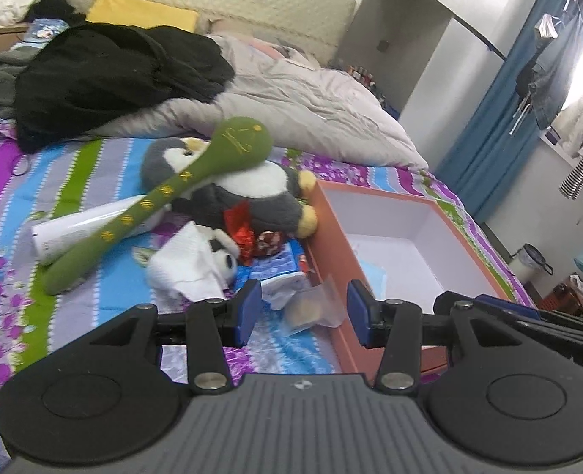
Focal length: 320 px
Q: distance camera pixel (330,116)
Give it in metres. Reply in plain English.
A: It's 0.986 meters away.
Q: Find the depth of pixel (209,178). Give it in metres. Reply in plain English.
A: Roughly 0.494 meters.
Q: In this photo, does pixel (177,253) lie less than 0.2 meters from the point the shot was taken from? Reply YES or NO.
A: NO
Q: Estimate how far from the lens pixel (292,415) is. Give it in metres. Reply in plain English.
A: 0.052 meters or so.
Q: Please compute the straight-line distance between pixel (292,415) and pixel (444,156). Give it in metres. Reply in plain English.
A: About 2.752 meters apart.
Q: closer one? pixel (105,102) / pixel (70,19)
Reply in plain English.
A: The closer one is pixel (105,102).
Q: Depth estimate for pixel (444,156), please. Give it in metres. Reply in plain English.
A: 2.385 meters from the camera.
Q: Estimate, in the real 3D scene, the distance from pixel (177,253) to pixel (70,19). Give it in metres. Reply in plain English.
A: I get 1.686 meters.
